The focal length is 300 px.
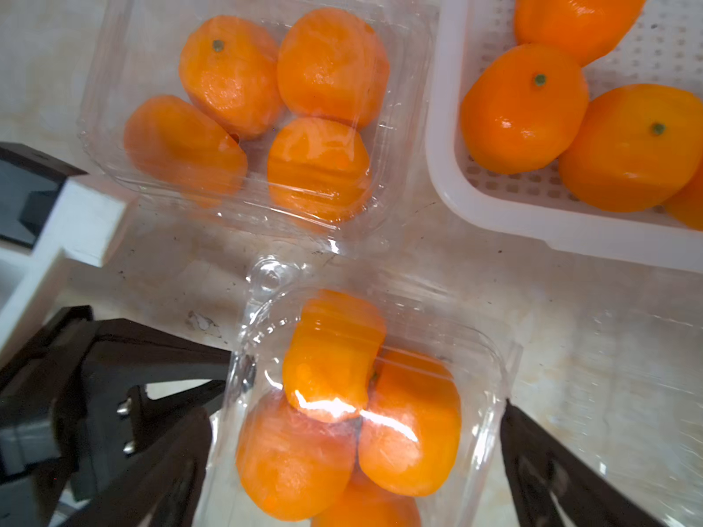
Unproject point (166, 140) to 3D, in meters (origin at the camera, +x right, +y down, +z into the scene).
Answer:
(-0.116, -0.072, 0.183)

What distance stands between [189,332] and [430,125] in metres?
0.236

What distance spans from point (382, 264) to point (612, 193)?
0.513 feet

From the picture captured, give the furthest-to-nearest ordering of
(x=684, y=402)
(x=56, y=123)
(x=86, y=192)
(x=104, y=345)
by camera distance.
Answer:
1. (x=56, y=123)
2. (x=684, y=402)
3. (x=104, y=345)
4. (x=86, y=192)

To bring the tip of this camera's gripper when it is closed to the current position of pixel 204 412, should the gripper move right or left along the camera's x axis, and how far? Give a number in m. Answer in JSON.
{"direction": "left", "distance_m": 0.047}

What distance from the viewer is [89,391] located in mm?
131

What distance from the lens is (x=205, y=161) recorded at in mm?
189

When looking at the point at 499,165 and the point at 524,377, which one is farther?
the point at 524,377

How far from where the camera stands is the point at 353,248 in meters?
0.243

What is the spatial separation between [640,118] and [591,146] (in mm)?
27

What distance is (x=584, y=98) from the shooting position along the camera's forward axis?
0.186 metres

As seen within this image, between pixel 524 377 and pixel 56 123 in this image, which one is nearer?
pixel 524 377

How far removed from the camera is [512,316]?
0.767 ft

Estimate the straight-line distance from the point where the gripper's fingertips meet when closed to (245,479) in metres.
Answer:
0.093

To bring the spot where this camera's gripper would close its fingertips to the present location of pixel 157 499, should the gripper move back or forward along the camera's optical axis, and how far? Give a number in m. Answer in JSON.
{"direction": "back", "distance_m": 0.025}

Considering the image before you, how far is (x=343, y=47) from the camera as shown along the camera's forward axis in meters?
0.182

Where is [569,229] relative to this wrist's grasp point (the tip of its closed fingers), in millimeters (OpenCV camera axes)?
(99, -64, 38)

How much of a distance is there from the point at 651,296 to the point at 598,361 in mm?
62

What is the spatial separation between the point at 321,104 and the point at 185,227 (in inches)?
6.04

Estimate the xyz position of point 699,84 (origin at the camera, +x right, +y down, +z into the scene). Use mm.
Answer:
(268, -129, 226)

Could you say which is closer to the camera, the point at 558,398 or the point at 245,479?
the point at 245,479

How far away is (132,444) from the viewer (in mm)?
145

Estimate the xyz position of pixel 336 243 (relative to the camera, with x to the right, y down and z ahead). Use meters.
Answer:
(-0.012, -0.015, 0.244)

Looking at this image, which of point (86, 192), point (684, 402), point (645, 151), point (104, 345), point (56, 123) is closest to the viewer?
point (86, 192)

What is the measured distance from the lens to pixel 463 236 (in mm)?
238

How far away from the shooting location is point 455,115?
0.466 feet
